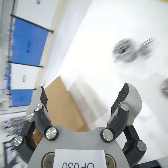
> Which one is closer up, the point at (73, 66) or the point at (90, 50)?
The point at (90, 50)
> What depth does the camera see the point at (48, 77) at? A rough figure will do. Spell it out.
One hundred four inches
> Can you tell how far the point at (52, 88) is from the camera? A rough figure will do. Spell it out.
Thirteen inches
> distance from camera to the point at (38, 12)? A rough figure will do. Spell it out.
Seventy-three inches
> Which is farther away in this picture, the point at (71, 64) or the point at (14, 71)?
The point at (14, 71)
> What's the straight distance from the point at (38, 12) over to the point at (48, 77)? A rough figure will do. Spell it out.
Seventy-six inches
